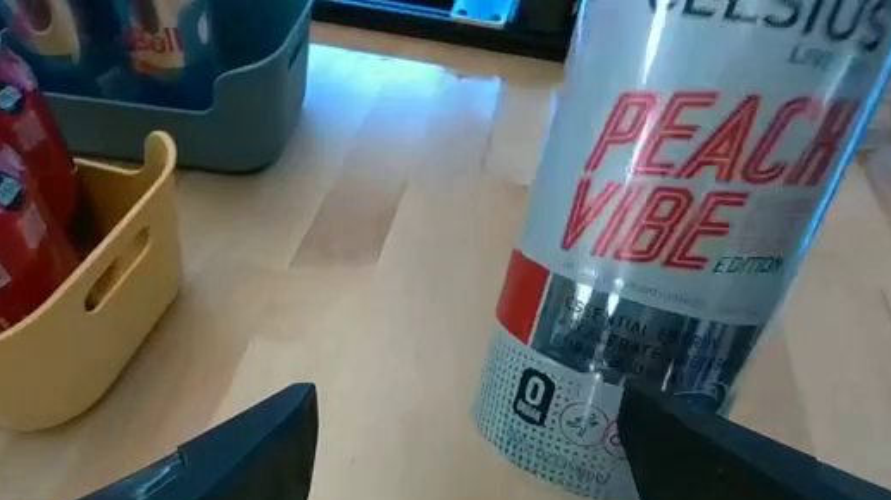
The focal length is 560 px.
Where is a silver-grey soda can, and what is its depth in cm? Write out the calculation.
Pixel: (674, 259)
Edges: (543, 152), (797, 271)
Size in the image = √((797 − 543)² + (271 − 152)²) = 280 px
True size ≈ 5.7 cm
Depth = focal length × true size ÷ size in the image = 560 × 5.7 ÷ 280 = 11.4 cm
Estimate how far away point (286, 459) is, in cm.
8.9
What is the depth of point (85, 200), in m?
0.295
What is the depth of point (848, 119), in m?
0.098
